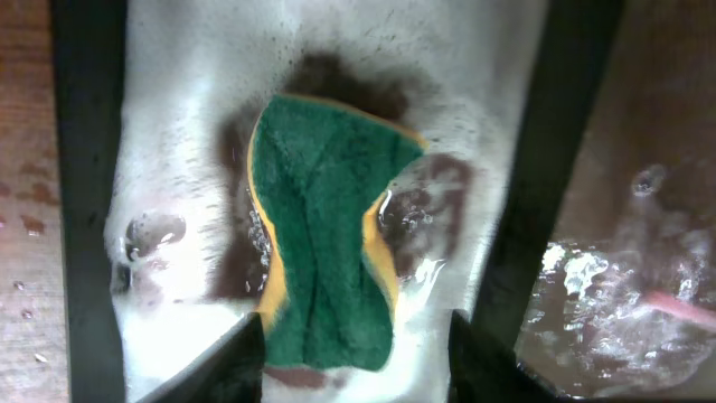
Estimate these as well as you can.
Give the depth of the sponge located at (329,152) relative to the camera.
13.5cm.
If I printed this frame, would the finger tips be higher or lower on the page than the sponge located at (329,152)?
Lower.
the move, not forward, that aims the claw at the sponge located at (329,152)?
1.0cm to the left and 2.9cm up.
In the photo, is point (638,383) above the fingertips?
No.
